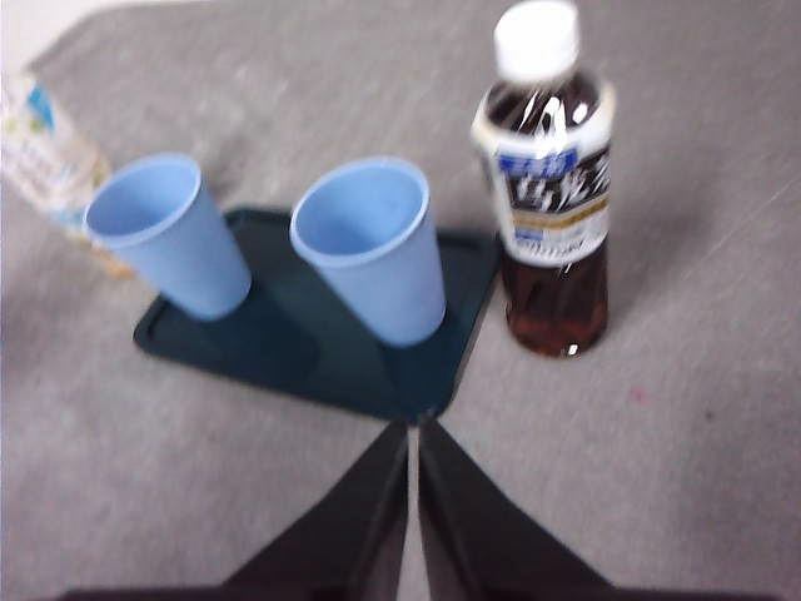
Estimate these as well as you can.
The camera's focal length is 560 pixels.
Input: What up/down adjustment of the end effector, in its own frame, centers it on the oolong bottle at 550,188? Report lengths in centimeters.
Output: up 2.8 cm
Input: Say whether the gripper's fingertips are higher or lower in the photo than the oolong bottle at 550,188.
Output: lower
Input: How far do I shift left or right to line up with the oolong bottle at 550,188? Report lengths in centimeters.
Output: right 6.0 cm
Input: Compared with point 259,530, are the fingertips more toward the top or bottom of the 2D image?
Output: top
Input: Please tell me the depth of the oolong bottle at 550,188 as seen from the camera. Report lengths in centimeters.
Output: about 24.7 cm
